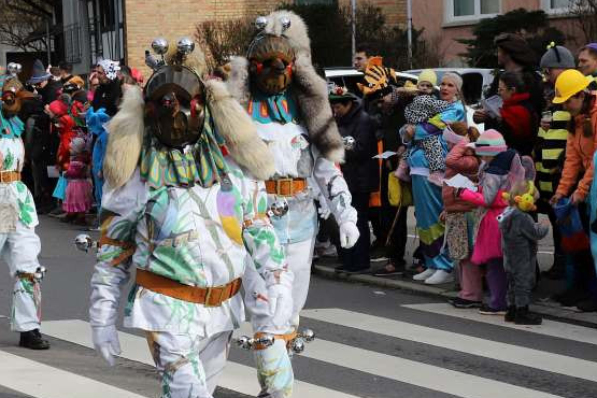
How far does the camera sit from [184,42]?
6.78 meters

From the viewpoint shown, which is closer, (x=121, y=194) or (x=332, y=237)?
(x=121, y=194)

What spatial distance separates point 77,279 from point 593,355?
5793mm

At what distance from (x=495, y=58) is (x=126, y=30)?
1963cm

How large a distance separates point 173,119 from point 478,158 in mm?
7412

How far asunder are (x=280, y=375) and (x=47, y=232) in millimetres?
11624

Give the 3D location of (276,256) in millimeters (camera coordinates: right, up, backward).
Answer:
(-101, -271, -7047)

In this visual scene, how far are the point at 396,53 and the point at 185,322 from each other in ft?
99.7

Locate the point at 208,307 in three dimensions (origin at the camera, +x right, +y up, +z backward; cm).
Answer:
(-36, -43, -592)

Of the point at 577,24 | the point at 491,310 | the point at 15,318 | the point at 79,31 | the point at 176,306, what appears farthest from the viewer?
the point at 79,31

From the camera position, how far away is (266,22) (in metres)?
8.47

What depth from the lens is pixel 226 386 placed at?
9.23 meters

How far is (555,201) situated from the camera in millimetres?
12243

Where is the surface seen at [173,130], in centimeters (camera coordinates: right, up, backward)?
(-49, 27, -588)

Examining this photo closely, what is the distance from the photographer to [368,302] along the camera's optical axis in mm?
13048

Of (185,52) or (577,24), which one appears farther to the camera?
(577,24)

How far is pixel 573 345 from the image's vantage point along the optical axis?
1081cm

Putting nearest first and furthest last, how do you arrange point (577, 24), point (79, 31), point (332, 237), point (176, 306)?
point (176, 306), point (332, 237), point (577, 24), point (79, 31)

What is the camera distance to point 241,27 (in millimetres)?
36222

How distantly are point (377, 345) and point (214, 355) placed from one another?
471 cm

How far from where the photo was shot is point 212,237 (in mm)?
5940

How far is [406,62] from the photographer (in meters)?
34.9

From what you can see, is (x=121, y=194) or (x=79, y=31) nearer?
(x=121, y=194)
